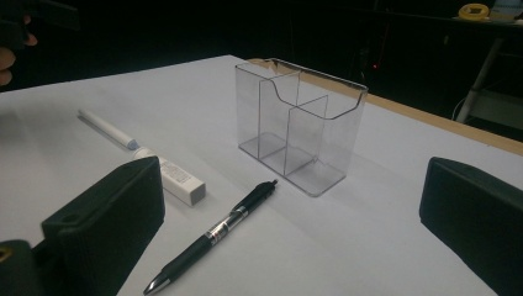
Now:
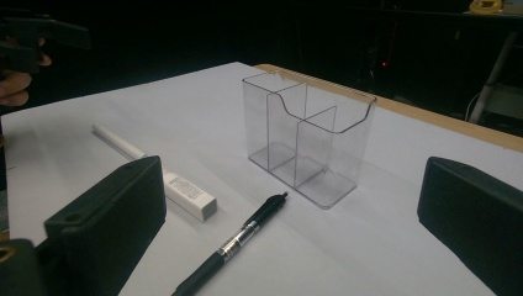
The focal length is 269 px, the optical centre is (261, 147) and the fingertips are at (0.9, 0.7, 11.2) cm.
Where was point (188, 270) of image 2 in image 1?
[176, 253]
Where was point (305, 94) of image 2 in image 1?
[297, 82]
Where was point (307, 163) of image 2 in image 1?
[297, 153]
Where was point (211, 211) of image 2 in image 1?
[199, 196]
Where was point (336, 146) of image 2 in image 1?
[326, 136]
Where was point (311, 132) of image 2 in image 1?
[302, 124]
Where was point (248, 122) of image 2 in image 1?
[240, 110]
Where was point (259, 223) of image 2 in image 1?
[248, 209]
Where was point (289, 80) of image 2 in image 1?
[282, 68]
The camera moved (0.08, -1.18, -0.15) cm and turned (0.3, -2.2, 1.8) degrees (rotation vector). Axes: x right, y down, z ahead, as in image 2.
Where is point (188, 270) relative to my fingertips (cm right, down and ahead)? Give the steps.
In image 1: (176, 253)
Lens distortion: small
With the camera's turn undone = (176, 253) rotated by (-0.3, 2.2, -1.8) degrees = (190, 256)
Parallax in y = 256 - 270 = -14 px
Pixels from centre = 256 - 147 = 109 px
Depth = (focal length * move down - pixels from centre * move ahead) / parallax = (269 * (-1.18) - 109 * (-0.15)) / (-14) = (-317.42 - (-16.35)) / (-14) = -301.07 / (-14) = 21.5 cm
Right of the camera = (x - centre x) * depth / focal length = (188 - 261) * 21.5 / 269 = -5.8 cm
Down from the camera = (y - centre y) * depth / focal length = (270 - 147) * 21.5 / 269 = 9.8 cm
From the fingertips = (right, down, depth) - fingertips = (-5.8, 9.8, 21.5) - (0.9, 0.7, 11.2) = (-6.7, 9.1, 10.3) cm
Between the fingers? no
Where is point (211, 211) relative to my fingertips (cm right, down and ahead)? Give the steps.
In image 1: (199, 196)
Lens distortion: small
With the camera's turn undone = (199, 196) rotated by (-0.3, 2.2, -1.8) degrees = (211, 199)
Parallax in y = 199 - 211 = -12 px
Pixels from centre = 199 - 147 = 52 px
Depth = (focal length * move down - pixels from centre * move ahead) / parallax = (269 * (-1.18) - 52 * (-0.15)) / (-12) = (-317.42 - (-7.8)) / (-12) = -309.62 / (-12) = 25.8 cm
Right of the camera = (x - centre x) * depth / focal length = (211 - 261) * 25.8 / 269 = -4.8 cm
Down from the camera = (y - centre y) * depth / focal length = (211 - 147) * 25.8 / 269 = 6.1 cm
From the fingertips = (right, down, depth) - fingertips = (-4.8, 6.1, 25.8) - (0.9, 0.7, 11.2) = (-5.7, 5.4, 14.6) cm
Between the fingers? no
